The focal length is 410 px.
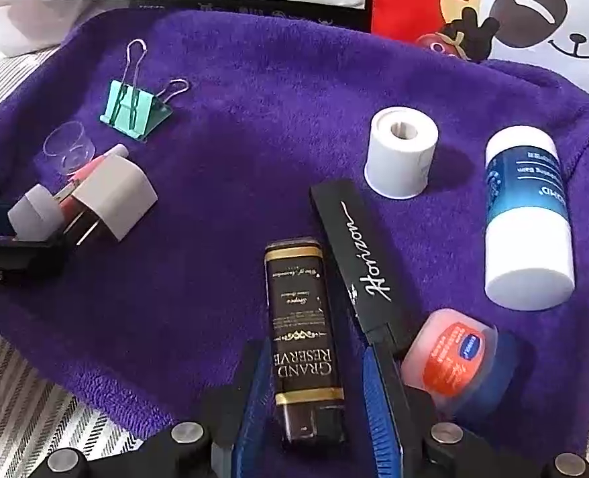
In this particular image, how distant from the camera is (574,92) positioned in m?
0.161

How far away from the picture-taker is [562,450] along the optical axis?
94 mm

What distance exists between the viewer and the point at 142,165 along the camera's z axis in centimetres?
20.4

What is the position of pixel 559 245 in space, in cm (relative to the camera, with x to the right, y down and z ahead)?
(9.4, 0.2, 12.6)

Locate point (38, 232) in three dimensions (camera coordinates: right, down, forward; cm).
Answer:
(-11.4, -0.3, 15.9)

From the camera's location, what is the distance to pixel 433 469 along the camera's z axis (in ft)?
0.221

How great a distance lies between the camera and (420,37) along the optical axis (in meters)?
0.202

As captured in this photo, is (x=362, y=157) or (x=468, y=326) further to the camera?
(x=362, y=157)

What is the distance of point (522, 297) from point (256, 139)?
146 mm

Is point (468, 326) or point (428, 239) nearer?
point (468, 326)

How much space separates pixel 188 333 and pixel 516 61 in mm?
204

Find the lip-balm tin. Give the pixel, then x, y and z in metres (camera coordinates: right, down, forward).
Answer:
[453, 352], at (0.051, 0.037, 0.124)

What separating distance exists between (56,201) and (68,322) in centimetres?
5.4

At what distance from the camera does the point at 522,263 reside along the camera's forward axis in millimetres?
125

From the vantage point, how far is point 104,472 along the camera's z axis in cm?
6.7

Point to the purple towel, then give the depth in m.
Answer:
[241, 115], 0.218 m

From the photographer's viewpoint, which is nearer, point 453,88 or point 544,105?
point 544,105

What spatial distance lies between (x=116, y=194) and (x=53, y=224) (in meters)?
0.034

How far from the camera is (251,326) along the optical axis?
0.155 m
